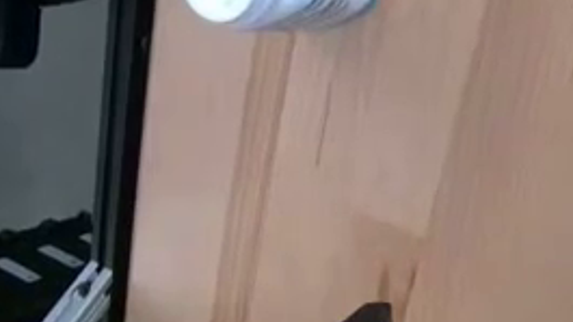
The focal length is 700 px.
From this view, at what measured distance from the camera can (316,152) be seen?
0.373 m

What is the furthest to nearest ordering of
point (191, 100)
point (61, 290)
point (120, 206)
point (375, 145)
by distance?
point (61, 290)
point (120, 206)
point (191, 100)
point (375, 145)

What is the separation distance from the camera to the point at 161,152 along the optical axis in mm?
438

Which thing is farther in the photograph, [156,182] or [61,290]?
[61,290]

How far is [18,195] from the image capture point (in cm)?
188.7

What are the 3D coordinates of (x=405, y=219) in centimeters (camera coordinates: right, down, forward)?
(6.0, 2.9, 34.8)

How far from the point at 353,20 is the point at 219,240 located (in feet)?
0.509

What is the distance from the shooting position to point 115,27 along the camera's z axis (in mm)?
432

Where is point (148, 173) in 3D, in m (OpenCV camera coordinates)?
(-0.080, 0.009, 0.447)

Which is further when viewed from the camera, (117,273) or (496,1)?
(117,273)

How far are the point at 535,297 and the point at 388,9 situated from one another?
154 millimetres

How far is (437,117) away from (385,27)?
5.0 cm

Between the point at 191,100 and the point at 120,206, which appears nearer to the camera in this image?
the point at 191,100

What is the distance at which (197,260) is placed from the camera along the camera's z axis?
1.431 feet

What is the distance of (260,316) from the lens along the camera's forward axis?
0.416m

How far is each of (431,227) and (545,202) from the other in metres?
0.061

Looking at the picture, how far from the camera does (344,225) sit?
14.60 inches

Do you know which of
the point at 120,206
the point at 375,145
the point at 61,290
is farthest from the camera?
the point at 61,290

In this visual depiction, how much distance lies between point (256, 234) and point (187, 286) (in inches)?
2.68

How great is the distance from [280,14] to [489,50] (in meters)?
0.094

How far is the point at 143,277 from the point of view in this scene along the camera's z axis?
0.467 m

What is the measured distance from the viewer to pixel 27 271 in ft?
2.093

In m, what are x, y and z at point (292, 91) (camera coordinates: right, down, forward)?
(0.005, -0.036, 0.376)
